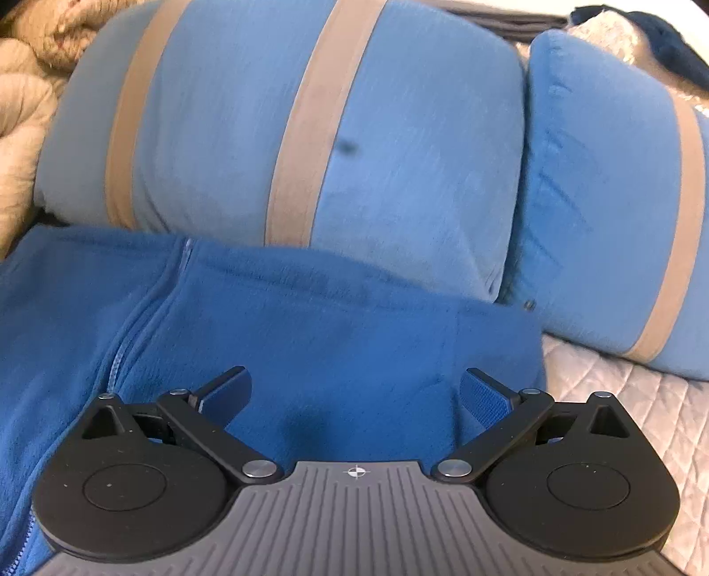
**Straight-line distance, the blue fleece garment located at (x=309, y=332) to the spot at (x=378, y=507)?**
0.127 meters.

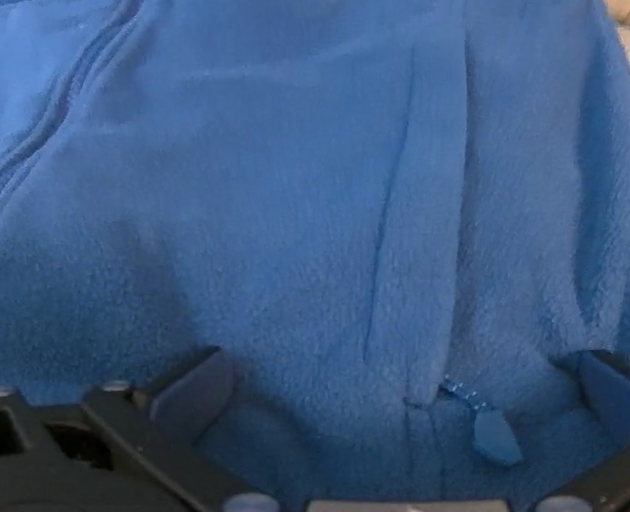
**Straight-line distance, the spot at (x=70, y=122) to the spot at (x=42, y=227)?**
0.079 meters.

